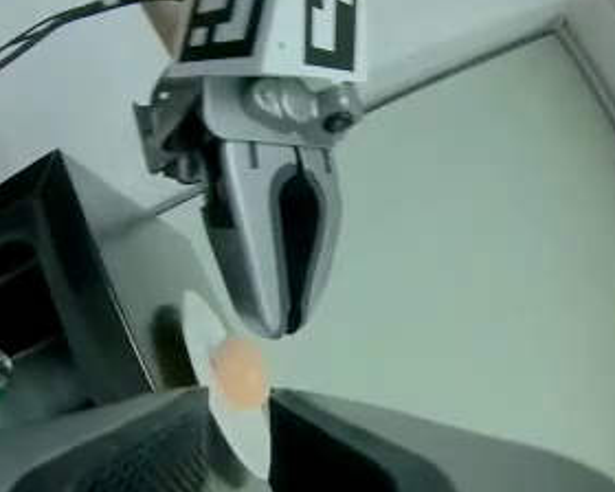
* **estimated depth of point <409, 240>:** 88.1cm
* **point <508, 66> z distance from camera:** 96.7cm
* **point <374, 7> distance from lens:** 75.6cm
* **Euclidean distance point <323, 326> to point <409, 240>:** 31.3cm
